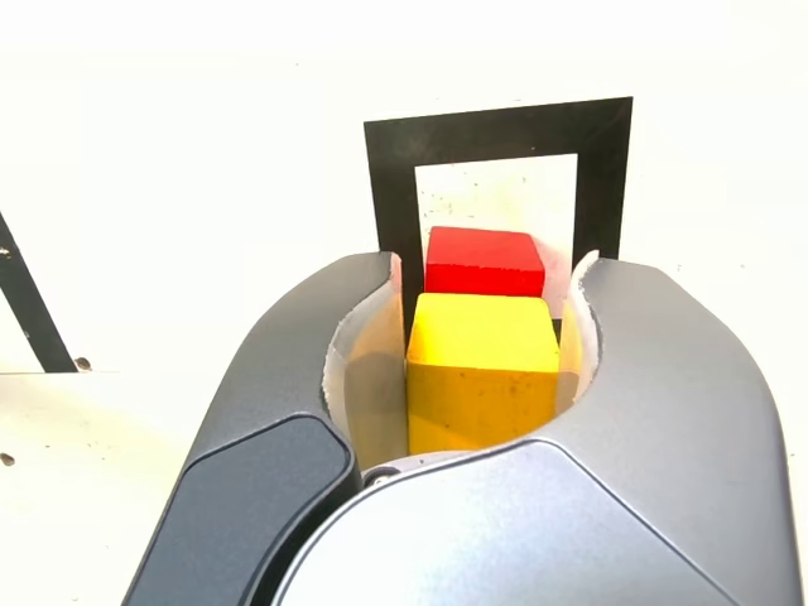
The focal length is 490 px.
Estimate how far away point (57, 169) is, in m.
0.207
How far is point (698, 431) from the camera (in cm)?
6.1
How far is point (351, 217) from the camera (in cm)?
20.4
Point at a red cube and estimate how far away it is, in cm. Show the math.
Position in the image: (484, 263)
Opposite edges: (426, 259), (542, 264)
Size in the image = √((542 − 426)² + (264 − 259)²) = 116 px
Real size ≈ 4.0 cm
Distance = focal length × real size / size in the image = 490 × 4.0 / 116 = 16.9 cm
